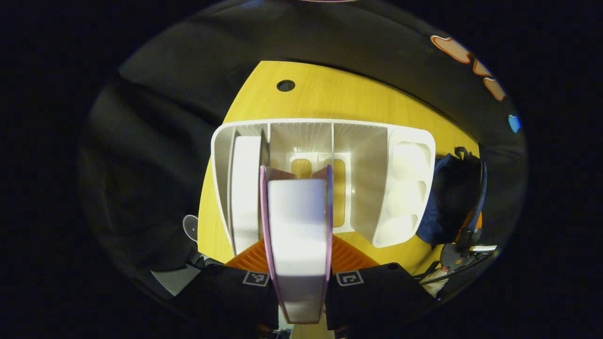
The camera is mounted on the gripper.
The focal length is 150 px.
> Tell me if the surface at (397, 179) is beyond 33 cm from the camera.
nope
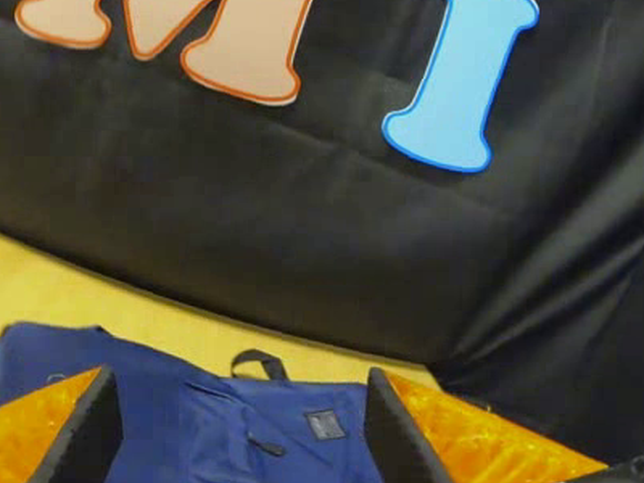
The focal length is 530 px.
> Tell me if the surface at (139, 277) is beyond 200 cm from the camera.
nope
